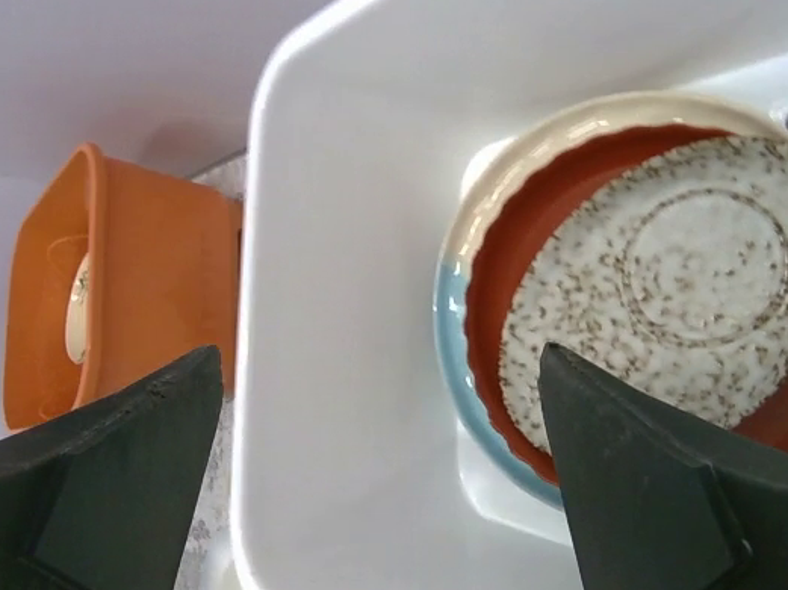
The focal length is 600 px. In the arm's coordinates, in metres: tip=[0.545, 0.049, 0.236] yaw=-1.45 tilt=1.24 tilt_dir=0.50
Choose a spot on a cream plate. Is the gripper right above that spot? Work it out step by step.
Cream plate: pixel (693, 277)
Going straight down, the gripper lands at: (670, 378)
Error right in the image ≈ 0.015 m
Error up in the image ≈ 0.042 m
Image right, in the arm's axes = (cos(yaw), sin(yaw)) = (cos(-1.45), sin(-1.45)) = (0.121, -0.993)
Image up, in the arm's axes = (-sin(yaw), cos(yaw)) = (0.993, 0.121)
Move = error right * image right + error up * image up = 0.015 * (0.121, -0.993) + 0.042 * (0.993, 0.121) = (0.044, -0.010) m
Goal = tip + move = (0.545, 0.049) + (0.044, -0.010) = (0.589, 0.039) m
Length of the move = sqrt(0.044^2 + (-0.010)^2) = 0.045 m
Lined up (within 0.02 m)? 0.045 >= 0.02, so no
